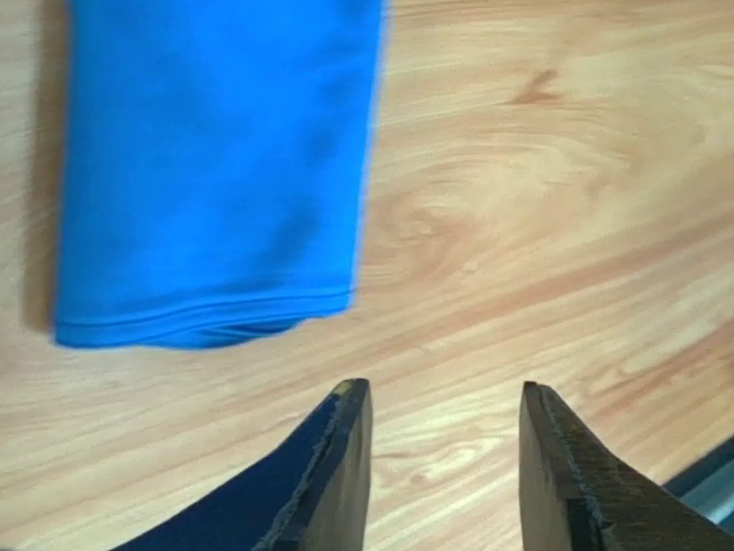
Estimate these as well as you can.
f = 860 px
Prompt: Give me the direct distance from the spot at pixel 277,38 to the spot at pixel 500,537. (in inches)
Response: 8.7 in

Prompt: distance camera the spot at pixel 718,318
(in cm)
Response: 41.2 cm

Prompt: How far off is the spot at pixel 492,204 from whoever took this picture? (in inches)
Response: 11.7 in

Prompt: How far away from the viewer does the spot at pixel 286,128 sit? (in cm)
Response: 21.8 cm

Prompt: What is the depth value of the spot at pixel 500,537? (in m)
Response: 0.340 m

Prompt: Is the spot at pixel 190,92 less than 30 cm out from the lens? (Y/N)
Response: Y

